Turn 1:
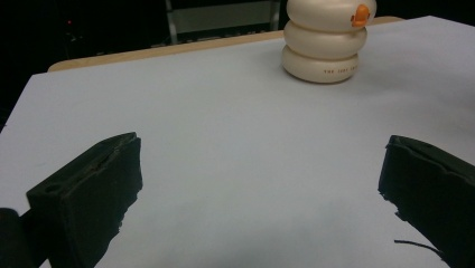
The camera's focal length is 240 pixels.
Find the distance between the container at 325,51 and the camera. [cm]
28.4 cm
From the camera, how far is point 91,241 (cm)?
6.3 cm
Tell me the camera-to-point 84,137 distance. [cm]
23.9 cm
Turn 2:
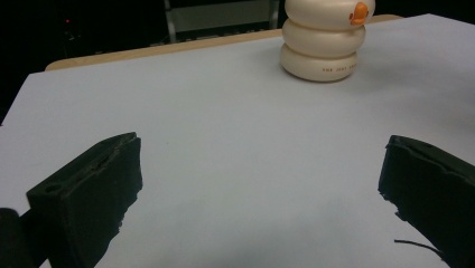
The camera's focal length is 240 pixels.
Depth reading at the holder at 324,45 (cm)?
28.0 cm
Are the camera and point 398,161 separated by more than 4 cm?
yes
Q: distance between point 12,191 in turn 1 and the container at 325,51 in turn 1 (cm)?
32.8 cm
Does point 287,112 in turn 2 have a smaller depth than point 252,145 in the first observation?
no
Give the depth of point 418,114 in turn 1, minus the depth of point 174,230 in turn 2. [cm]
10.1 cm
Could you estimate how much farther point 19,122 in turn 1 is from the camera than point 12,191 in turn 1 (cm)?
6.9 cm
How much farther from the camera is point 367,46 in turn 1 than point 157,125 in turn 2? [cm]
17.1 cm
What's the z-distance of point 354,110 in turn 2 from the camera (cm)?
26.9 cm
